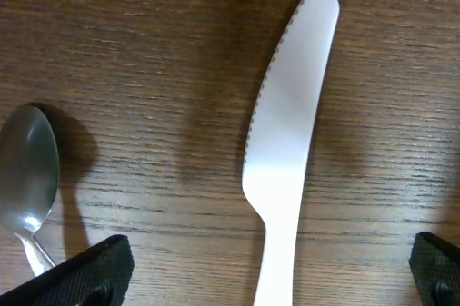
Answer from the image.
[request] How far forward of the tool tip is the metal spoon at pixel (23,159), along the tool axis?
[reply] 1.3 centimeters.
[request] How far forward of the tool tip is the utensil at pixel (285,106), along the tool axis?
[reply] 2.2 centimeters.
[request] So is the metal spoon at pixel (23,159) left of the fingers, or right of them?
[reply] Left.
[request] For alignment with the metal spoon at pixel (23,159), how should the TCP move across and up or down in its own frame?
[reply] 8.2 centimeters to the left and 2.6 centimeters up.
